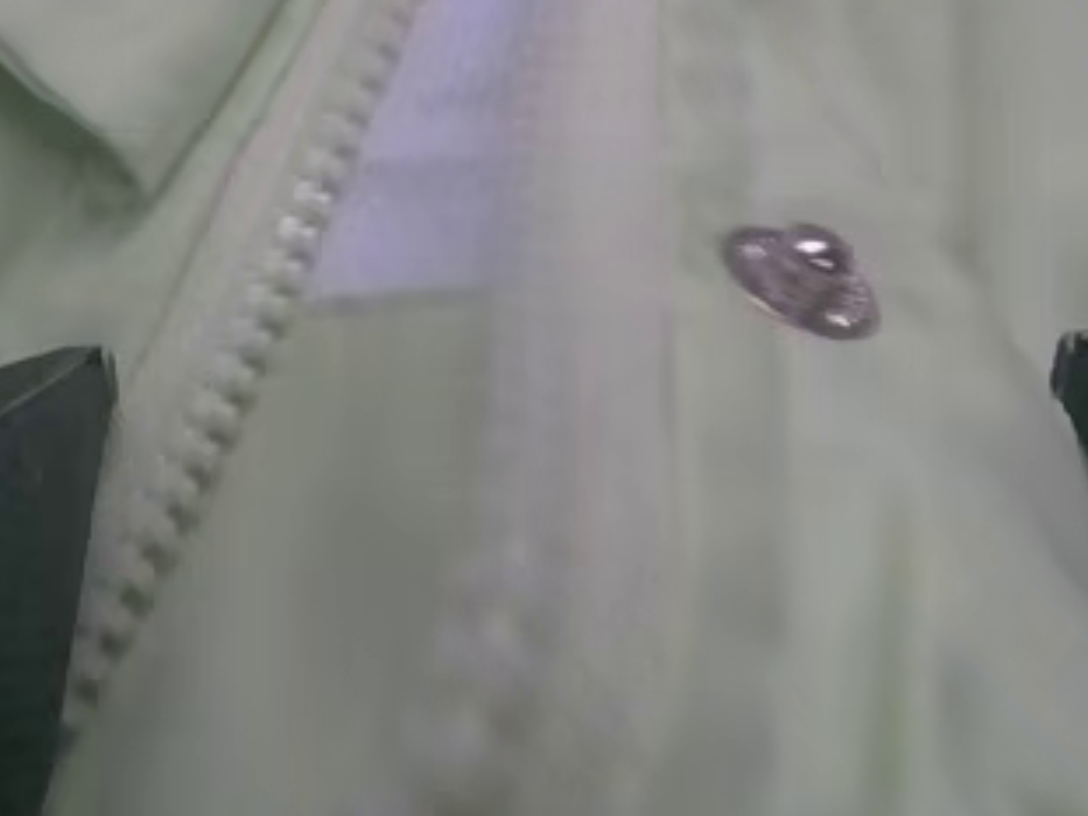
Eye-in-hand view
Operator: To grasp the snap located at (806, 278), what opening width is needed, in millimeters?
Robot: It's about 12 mm across.
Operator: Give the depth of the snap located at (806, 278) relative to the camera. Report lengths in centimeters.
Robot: Estimated at 9.8 cm.
